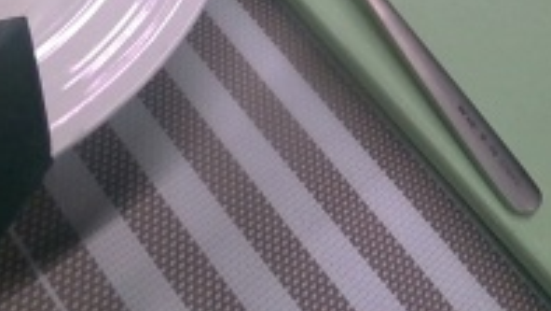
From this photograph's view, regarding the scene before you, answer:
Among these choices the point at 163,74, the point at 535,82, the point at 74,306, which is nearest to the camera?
the point at 74,306

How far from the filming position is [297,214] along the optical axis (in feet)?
0.566

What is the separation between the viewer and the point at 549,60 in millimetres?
209

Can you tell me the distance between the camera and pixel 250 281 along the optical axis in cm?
16.3

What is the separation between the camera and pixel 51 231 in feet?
0.523

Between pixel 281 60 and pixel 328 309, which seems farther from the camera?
pixel 281 60

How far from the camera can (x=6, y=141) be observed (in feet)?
0.262

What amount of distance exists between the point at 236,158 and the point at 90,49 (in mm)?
51

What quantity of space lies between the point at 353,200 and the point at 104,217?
0.069 meters

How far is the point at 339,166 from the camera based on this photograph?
180mm

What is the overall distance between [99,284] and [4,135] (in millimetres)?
85

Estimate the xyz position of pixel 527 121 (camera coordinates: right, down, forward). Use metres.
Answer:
(0.084, -0.011, 0.197)

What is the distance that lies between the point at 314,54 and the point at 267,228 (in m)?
0.060

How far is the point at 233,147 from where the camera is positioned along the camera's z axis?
0.580 feet

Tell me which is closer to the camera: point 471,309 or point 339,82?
point 471,309

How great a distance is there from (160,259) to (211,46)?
67 millimetres

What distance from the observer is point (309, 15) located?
0.628ft

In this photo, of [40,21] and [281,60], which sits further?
[281,60]

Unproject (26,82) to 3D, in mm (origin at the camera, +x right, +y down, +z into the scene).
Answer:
(-33, -10, 83)

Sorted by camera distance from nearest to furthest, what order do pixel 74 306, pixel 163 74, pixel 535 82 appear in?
pixel 74 306, pixel 163 74, pixel 535 82

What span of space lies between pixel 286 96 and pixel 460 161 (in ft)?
0.187

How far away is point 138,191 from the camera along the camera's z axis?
0.167 m

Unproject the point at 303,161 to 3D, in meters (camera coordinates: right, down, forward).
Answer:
(0.008, 0.001, 0.179)
